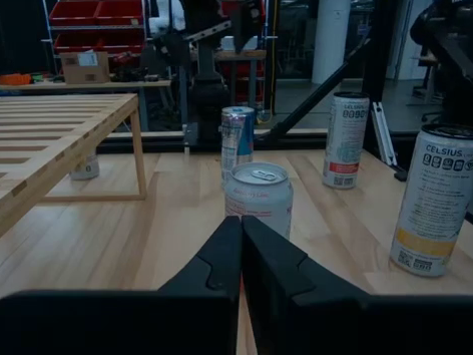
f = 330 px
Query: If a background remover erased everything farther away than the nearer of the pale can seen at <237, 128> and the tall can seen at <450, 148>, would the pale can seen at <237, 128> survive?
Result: no
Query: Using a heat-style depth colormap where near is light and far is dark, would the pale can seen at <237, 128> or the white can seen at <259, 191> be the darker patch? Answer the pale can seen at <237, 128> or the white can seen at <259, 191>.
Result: the pale can
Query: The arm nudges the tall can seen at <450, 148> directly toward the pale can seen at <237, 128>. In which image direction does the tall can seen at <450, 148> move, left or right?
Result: left
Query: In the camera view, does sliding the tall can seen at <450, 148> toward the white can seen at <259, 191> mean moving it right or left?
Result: left
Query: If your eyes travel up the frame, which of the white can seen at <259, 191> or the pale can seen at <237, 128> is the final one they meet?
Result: the pale can
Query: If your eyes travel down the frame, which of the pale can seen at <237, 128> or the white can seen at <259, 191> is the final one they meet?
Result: the white can
